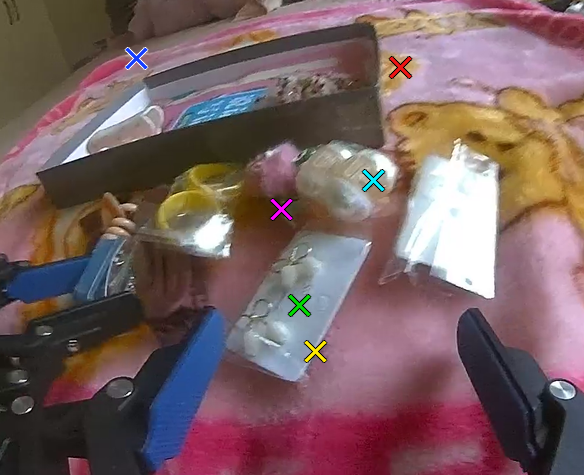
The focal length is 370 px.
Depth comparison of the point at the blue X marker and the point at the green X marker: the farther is the point at the blue X marker.
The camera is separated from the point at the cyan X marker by 16 centimeters.
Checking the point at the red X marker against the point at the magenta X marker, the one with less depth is the point at the magenta X marker.
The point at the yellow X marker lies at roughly 13 centimeters from the camera.
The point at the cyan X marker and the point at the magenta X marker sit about 5 centimeters from each other.
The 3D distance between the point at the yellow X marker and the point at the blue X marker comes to 91 centimeters.
